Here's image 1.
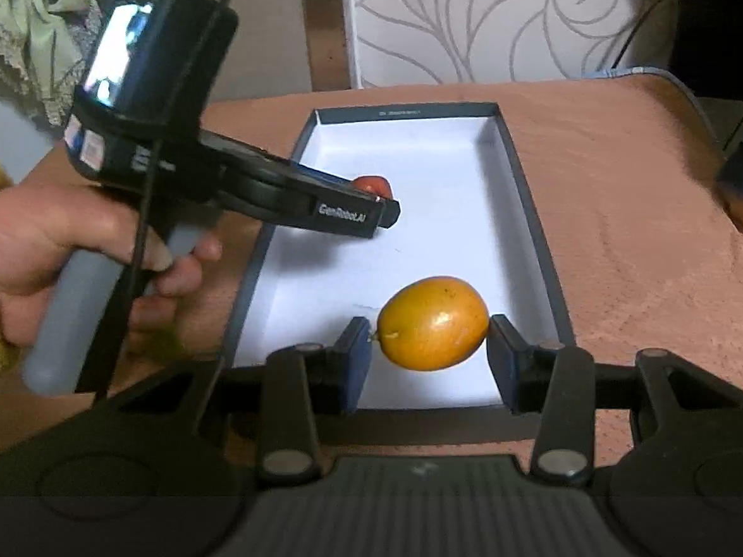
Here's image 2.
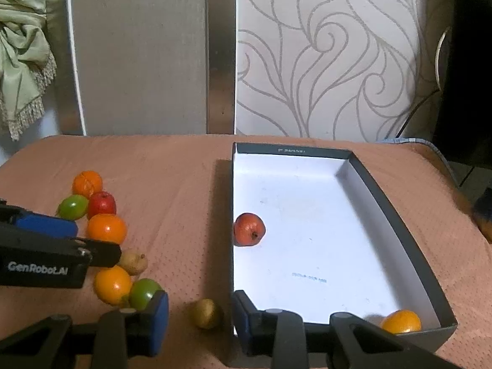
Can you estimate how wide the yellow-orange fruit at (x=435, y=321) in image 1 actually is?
My estimate is 0.035 metres.
